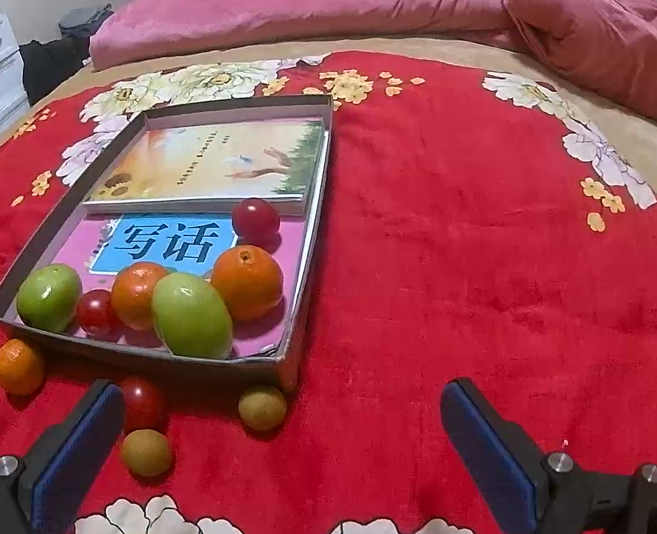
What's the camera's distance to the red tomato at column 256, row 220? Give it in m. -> 0.246 metres
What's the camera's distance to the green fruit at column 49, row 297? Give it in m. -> 0.193 metres
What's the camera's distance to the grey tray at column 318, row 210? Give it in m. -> 0.244 metres
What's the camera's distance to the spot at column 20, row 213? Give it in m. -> 0.302 metres
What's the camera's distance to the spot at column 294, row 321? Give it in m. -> 0.182 metres
